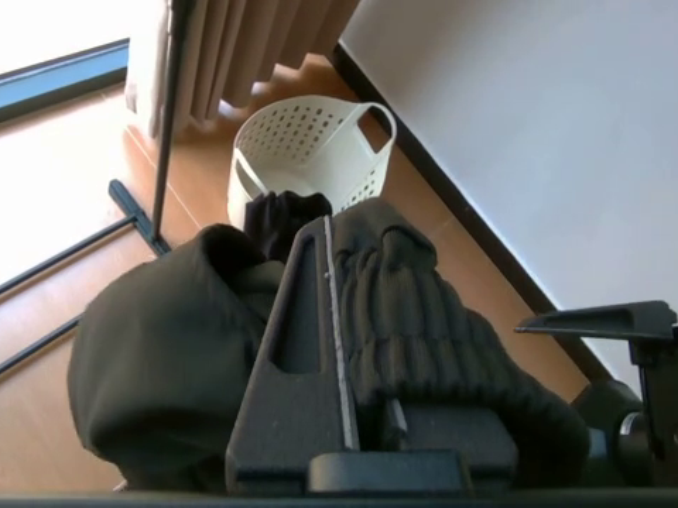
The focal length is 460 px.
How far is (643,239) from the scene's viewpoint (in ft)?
4.40

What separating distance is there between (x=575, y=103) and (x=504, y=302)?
29.30 inches

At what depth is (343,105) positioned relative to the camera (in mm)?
1296

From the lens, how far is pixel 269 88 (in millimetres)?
1660

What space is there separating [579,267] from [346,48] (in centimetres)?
112.1

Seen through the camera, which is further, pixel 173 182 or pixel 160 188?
pixel 173 182

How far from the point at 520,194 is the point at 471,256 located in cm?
31.3

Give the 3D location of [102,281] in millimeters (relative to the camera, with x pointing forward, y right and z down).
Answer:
(1167, -619, 72)

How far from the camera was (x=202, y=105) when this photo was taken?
53.04 inches

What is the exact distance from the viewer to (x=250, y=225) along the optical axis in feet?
3.56

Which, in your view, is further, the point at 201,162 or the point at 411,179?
the point at 411,179

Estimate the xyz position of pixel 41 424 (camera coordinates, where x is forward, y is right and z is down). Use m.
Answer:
(1.007, -0.681, 0.391)

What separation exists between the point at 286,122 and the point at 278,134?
0.05m

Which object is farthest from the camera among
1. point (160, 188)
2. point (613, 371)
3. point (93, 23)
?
point (613, 371)

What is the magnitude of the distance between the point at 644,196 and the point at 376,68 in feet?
3.12

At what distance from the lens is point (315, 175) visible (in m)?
1.47

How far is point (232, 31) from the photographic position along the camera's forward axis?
3.802 feet

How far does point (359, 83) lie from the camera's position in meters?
1.77

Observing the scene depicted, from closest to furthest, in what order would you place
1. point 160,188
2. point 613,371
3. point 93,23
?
1. point 160,188
2. point 93,23
3. point 613,371

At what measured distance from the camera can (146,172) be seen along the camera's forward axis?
4.326ft

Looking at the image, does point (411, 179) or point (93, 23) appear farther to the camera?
point (411, 179)

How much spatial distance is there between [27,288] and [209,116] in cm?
71.4

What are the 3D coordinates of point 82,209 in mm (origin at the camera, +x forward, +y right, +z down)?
(1205, -695, -121)
